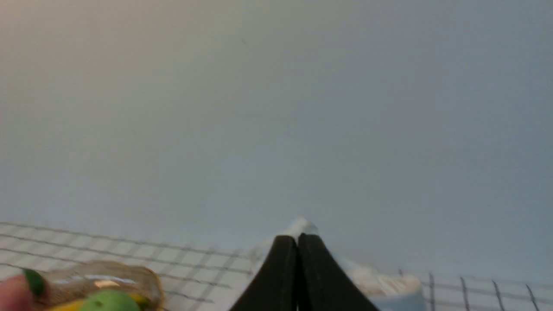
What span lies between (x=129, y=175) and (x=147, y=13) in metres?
0.261

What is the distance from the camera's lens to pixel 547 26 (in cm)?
42.3

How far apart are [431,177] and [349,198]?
11.3 cm

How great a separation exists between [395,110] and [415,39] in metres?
0.090

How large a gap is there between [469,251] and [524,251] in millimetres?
68

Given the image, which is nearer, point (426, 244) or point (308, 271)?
point (308, 271)

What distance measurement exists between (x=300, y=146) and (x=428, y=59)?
0.654 feet

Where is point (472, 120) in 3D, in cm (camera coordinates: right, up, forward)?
(24.2, 4.8, 48.6)

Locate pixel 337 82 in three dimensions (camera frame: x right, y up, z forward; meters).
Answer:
(0.079, 0.100, 0.511)

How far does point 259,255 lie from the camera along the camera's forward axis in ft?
2.087

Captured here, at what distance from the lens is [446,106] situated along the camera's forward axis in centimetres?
48.9

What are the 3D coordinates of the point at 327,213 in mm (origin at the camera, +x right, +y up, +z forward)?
(76, -81, 583)

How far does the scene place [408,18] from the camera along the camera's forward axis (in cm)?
45.9

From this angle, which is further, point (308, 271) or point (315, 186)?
point (315, 186)

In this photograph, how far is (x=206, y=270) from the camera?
1.980 ft

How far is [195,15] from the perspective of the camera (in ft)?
1.710

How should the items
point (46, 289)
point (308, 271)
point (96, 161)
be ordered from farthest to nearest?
point (96, 161) > point (46, 289) > point (308, 271)

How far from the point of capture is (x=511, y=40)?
0.439 m

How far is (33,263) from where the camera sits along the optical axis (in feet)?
2.003

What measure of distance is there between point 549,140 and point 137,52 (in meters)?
0.548

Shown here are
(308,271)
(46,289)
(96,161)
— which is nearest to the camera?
(308,271)

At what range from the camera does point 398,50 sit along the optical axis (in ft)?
1.566
